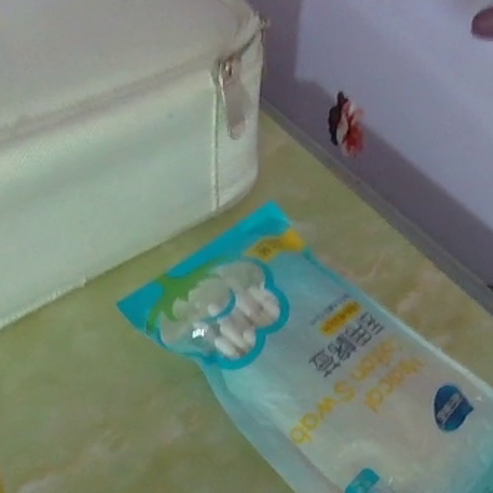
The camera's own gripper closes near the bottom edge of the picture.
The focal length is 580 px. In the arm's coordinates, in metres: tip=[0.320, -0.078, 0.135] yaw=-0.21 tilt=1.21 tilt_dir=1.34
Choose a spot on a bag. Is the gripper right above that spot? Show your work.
Bag: at (31, 90)
Where the gripper would land: below the picture
Error right in the picture ≈ -0.093 m
Error up in the picture ≈ 0.157 m
Picture right, in the arm's axes = (cos(yaw), sin(yaw)) = (cos(-0.21), sin(-0.21)) = (0.978, -0.208)
Picture up, in the arm's axes = (-sin(yaw), cos(yaw)) = (0.208, 0.978)
Move = error right × picture right + error up × picture up = -0.093 × (0.978, -0.208) + 0.157 × (0.208, 0.978) = (-0.058, 0.173) m
New position = tip + move = (0.320, -0.078) + (-0.058, 0.173) = (0.262, 0.095) m
Distance to move = √((-0.058)² + 0.173²) = 0.182 m
Lined up (within 0.02 m)? 0.182 ≥ 0.02, so no
